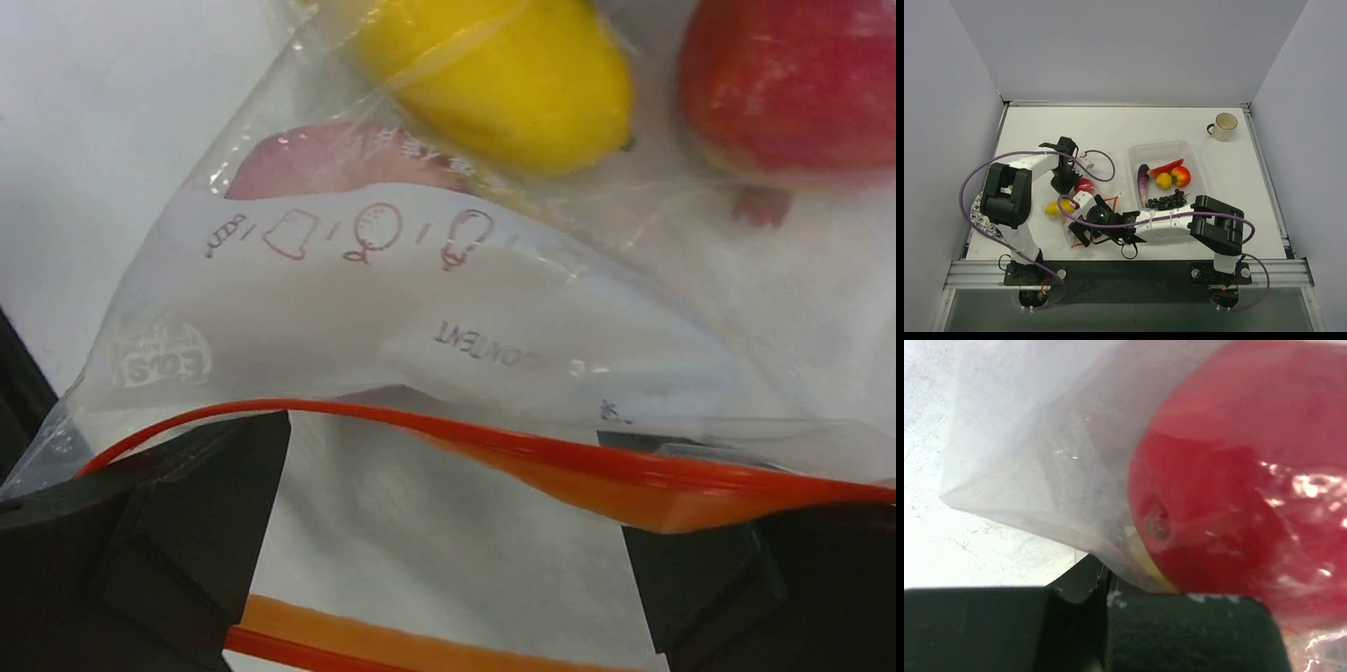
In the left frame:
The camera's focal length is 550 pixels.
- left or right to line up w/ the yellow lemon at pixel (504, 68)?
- For alignment with the yellow lemon at pixel (504, 68), the direction of travel is right.
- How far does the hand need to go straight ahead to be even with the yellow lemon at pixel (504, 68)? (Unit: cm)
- Projected onto the approach axis, the distance from the fingertips to the yellow lemon at pixel (504, 68) comes to 6.5 centimetres.
